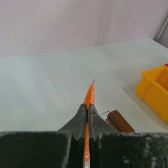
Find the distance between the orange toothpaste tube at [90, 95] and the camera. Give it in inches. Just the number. 6.3
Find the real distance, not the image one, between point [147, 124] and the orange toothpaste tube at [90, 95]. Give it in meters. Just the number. 0.270
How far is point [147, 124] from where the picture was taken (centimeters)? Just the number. 35.4
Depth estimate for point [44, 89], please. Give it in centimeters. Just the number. 39.2
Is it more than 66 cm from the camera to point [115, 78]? no
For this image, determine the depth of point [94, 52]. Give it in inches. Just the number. 23.1
